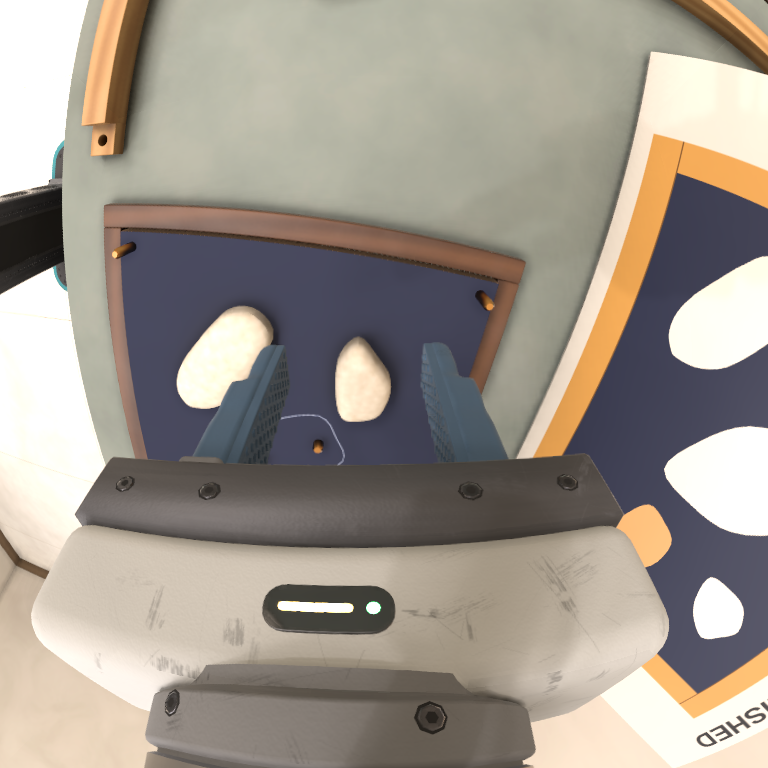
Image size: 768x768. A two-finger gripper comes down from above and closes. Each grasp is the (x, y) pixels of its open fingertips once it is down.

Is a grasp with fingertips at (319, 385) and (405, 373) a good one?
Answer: Yes

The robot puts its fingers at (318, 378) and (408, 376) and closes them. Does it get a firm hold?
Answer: Yes

